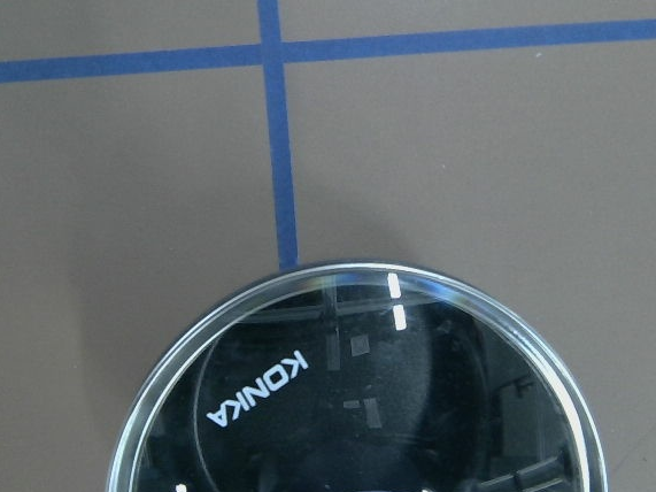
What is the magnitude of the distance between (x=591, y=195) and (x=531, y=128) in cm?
4.8

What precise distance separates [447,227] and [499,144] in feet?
0.163

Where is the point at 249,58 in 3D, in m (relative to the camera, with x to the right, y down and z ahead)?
(-0.039, -0.093, 0.267)

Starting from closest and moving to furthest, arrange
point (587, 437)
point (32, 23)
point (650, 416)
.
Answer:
point (587, 437) → point (32, 23) → point (650, 416)

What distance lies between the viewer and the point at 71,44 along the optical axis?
26.2 cm

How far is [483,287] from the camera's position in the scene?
0.911 ft

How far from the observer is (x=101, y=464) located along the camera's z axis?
269mm

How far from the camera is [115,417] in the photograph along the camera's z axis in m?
0.269

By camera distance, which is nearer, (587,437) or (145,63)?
(587,437)

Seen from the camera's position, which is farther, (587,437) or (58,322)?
(58,322)

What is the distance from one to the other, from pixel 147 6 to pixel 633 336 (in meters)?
0.301

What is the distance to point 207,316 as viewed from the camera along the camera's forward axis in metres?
0.199

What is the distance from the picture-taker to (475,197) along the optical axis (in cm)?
27.6

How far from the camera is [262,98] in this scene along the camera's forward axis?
0.879 feet

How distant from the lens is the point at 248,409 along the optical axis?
230 millimetres

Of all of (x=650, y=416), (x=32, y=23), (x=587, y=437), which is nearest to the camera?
(x=587, y=437)

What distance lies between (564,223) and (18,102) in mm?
281

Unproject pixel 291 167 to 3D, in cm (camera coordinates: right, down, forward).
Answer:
(-1.9, -4.0, 27.0)

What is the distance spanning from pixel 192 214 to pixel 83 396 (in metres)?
0.108

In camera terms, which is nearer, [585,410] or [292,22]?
[585,410]

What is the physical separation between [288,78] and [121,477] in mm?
193

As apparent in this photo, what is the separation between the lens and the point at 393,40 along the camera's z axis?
270 millimetres

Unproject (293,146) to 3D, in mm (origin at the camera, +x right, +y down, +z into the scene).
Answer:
(-17, -50, 270)
